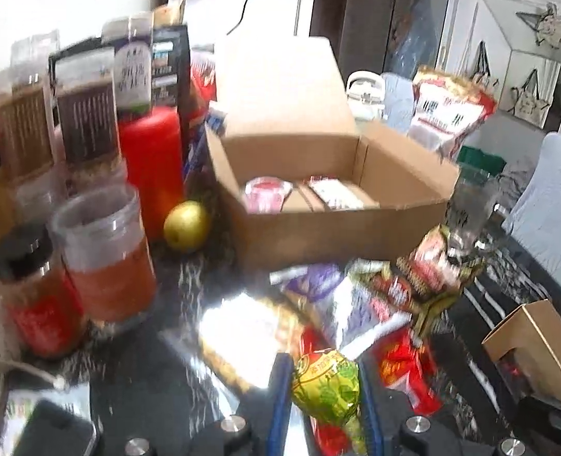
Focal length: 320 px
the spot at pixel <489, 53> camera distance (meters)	1.7
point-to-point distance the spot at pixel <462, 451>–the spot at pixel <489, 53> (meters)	2.6
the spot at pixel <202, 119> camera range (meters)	0.5
